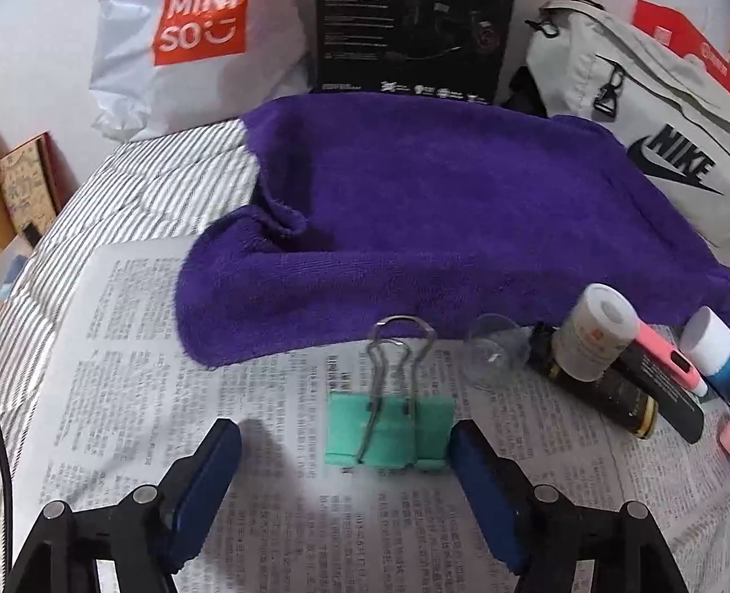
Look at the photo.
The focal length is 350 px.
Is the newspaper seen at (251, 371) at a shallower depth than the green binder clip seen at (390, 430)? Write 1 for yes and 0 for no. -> 0
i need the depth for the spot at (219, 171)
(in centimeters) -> That's 23.4 centimeters.
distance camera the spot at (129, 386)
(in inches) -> It's about 4.7 inches away.
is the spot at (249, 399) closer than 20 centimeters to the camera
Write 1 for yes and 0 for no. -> 1
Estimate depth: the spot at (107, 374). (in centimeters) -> It's 12.0 centimeters away.
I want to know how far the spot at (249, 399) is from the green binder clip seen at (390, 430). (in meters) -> It's about 0.055 meters.
